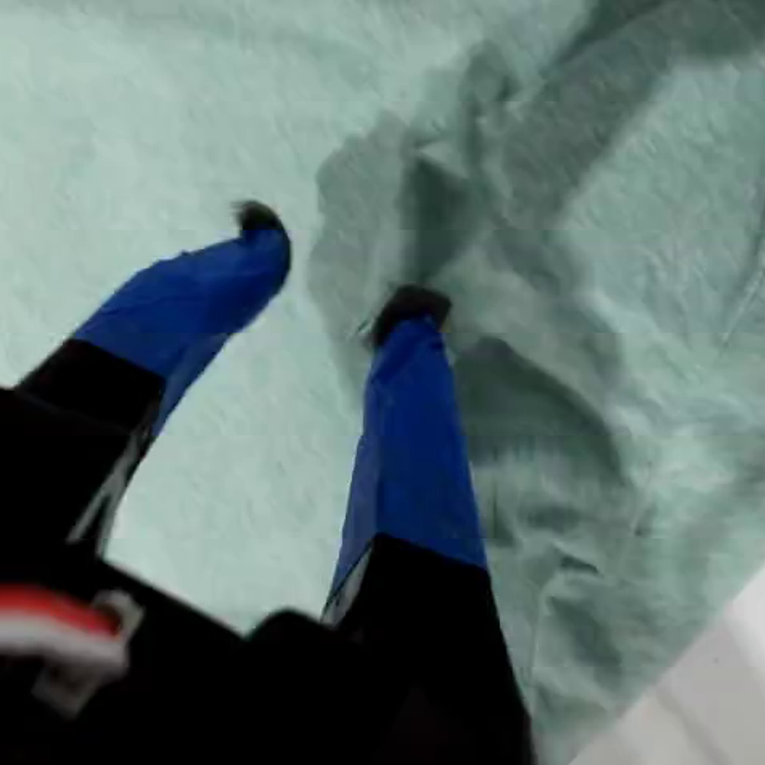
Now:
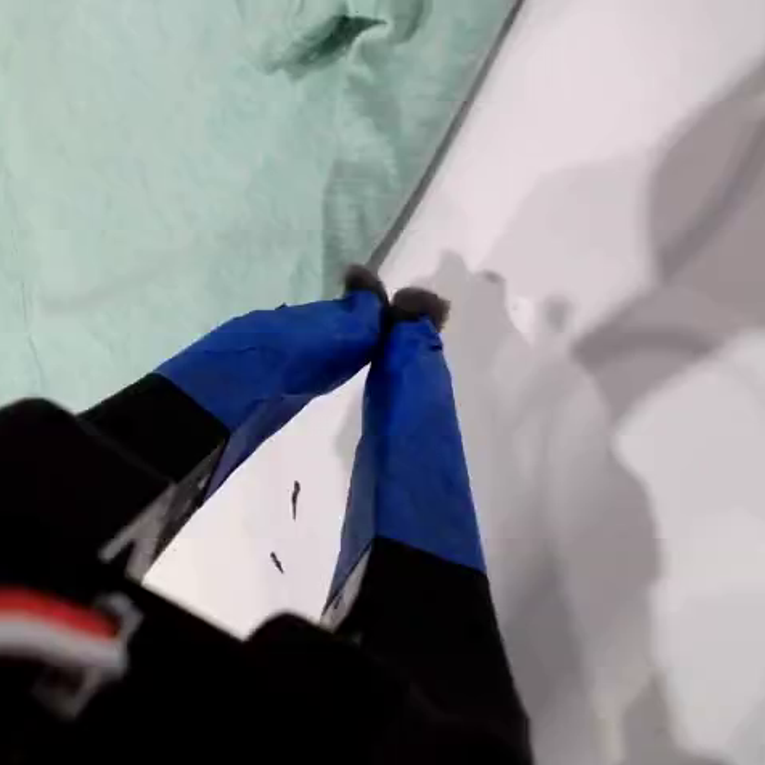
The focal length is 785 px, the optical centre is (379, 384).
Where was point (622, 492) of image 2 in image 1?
out of view
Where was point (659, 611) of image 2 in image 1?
out of view
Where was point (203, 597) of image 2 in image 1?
out of view
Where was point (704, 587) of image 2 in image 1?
out of view
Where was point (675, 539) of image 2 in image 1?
out of view
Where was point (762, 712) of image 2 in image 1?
out of view
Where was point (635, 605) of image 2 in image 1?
out of view
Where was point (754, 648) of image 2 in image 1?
out of view
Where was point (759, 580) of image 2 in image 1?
out of view
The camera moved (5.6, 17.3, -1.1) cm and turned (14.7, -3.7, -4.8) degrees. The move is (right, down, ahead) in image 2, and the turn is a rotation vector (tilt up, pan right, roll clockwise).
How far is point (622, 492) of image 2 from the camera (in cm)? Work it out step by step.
In image 1: out of view, so can't triangulate
Depth by eye ≈ 19.6 cm
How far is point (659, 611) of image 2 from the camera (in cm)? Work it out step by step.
In image 1: out of view, so can't triangulate
Depth by eye ≈ 19.3 cm
